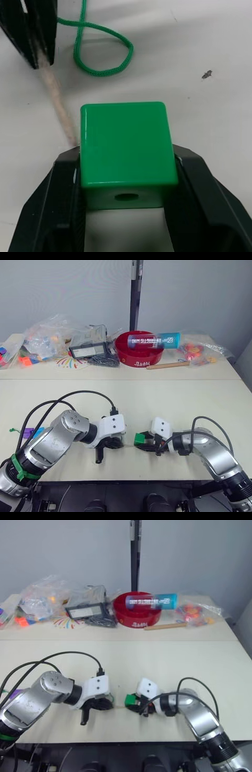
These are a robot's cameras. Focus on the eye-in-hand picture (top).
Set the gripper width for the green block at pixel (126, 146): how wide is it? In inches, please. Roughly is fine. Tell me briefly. The green block at pixel (126, 146) measures 1 inch across.
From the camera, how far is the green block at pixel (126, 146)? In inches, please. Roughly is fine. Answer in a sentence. The distance from the camera to the green block at pixel (126, 146) comes out to 3 inches.
